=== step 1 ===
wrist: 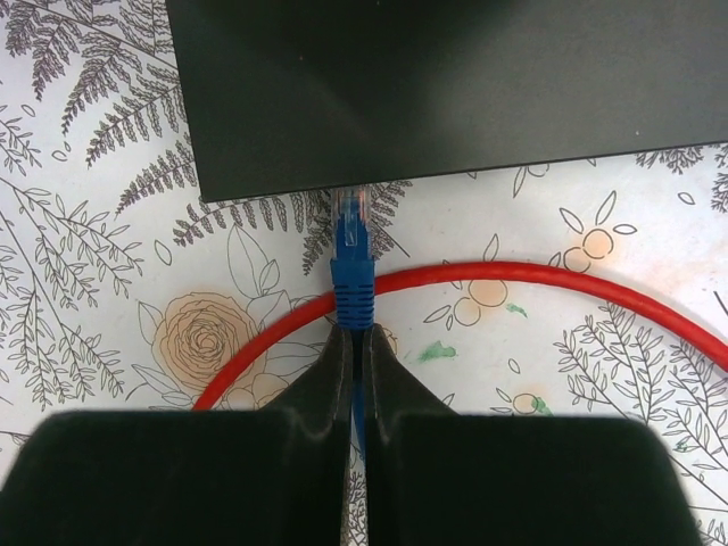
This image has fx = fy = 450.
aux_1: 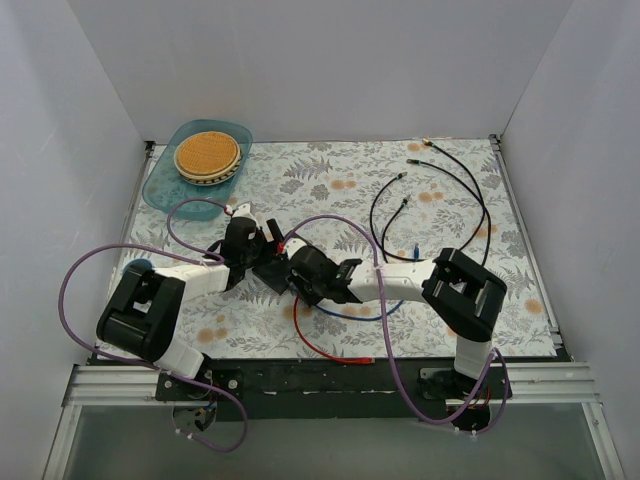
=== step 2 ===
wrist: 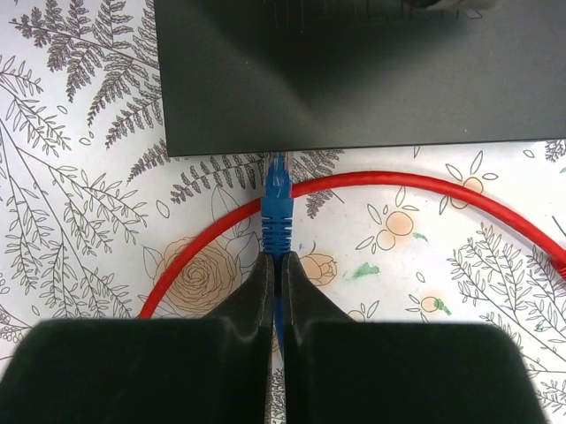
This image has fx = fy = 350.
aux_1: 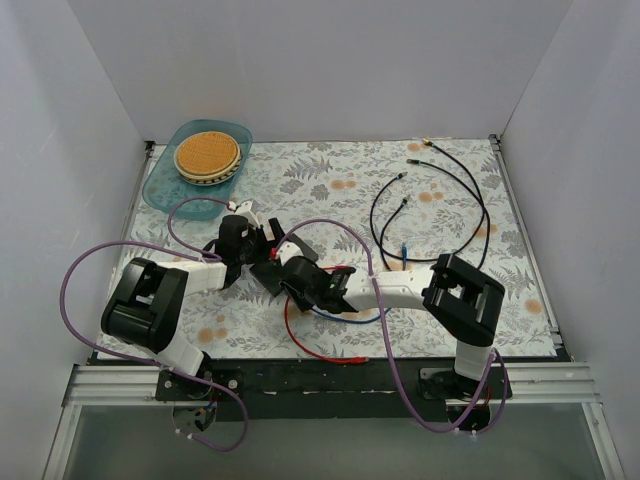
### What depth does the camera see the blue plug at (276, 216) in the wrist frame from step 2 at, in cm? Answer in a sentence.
The range from the camera to the blue plug at (276, 216) in the wrist frame from step 2 is 13.2cm.

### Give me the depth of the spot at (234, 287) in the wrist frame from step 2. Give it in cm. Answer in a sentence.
Relative to the camera, the spot at (234, 287) in the wrist frame from step 2 sits at a depth of 16.7cm.

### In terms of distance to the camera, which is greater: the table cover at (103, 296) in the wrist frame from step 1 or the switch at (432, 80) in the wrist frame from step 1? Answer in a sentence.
In terms of distance to the camera, between the table cover at (103, 296) in the wrist frame from step 1 and the switch at (432, 80) in the wrist frame from step 1 the larger belongs to the table cover.

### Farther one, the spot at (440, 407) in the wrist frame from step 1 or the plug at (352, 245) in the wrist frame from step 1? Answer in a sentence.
Between the plug at (352, 245) in the wrist frame from step 1 and the spot at (440, 407) in the wrist frame from step 1, the one that lies farther from the camera is the plug at (352, 245) in the wrist frame from step 1.

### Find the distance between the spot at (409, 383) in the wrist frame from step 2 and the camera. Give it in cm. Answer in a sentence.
From the lens, the spot at (409, 383) in the wrist frame from step 2 is about 3.0cm away.

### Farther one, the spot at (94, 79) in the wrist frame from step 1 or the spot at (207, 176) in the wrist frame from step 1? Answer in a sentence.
When the spot at (94, 79) in the wrist frame from step 1 and the spot at (207, 176) in the wrist frame from step 1 are compared by camera distance, the farther is the spot at (94, 79) in the wrist frame from step 1.

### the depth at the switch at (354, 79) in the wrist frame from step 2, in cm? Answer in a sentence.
The distance from the camera to the switch at (354, 79) in the wrist frame from step 2 is 12.2cm.

